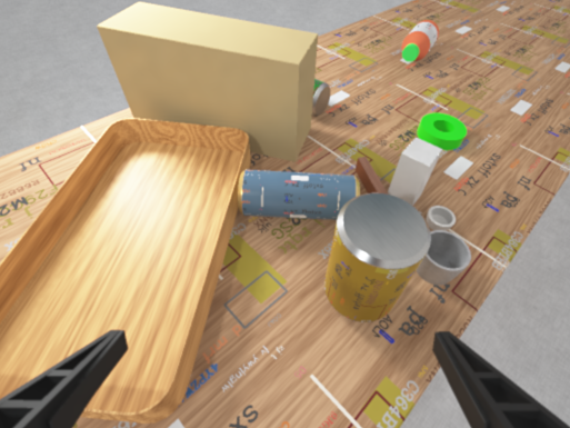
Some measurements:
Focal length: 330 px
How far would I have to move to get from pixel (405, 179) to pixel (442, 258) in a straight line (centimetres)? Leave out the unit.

9.9

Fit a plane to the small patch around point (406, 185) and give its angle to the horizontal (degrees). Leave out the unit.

90

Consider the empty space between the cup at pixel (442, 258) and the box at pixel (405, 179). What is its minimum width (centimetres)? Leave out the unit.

5.6

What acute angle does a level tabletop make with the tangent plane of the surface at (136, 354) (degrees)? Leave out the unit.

0

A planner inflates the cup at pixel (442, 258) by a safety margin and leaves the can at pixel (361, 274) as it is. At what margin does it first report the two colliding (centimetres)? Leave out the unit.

2.8

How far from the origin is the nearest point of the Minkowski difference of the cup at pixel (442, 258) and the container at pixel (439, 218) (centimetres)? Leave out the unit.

2.7

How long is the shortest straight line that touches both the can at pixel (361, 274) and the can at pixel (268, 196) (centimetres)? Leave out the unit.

3.9

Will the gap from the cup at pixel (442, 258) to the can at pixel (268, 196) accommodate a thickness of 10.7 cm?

no

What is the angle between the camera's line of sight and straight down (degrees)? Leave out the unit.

39

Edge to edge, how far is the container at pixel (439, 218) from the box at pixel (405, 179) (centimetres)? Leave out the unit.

2.0

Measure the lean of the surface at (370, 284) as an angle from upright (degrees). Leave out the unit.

0

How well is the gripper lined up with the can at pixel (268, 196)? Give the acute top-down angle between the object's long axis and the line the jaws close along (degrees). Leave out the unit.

0

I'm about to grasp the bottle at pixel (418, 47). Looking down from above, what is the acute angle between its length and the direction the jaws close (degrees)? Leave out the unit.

61

